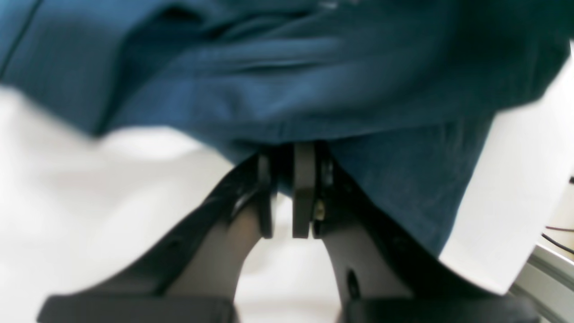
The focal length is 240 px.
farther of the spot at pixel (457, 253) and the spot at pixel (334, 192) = spot at pixel (457, 253)
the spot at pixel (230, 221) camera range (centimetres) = 7.2
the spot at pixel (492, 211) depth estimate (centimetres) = 16.4
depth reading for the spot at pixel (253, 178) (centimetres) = 8.8
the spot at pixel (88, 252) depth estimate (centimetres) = 11.9
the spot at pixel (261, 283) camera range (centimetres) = 13.9
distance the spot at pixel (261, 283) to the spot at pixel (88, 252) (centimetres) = 8.9
